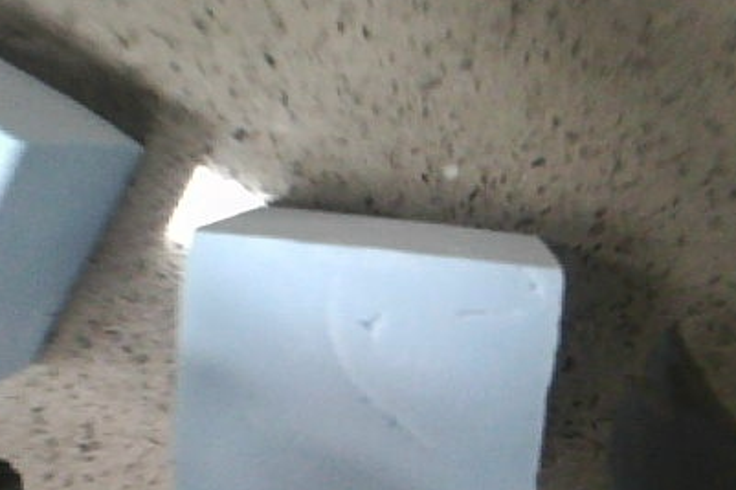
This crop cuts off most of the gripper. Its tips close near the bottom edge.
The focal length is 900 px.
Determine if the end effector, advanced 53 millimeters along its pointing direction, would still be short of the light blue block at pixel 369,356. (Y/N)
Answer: N
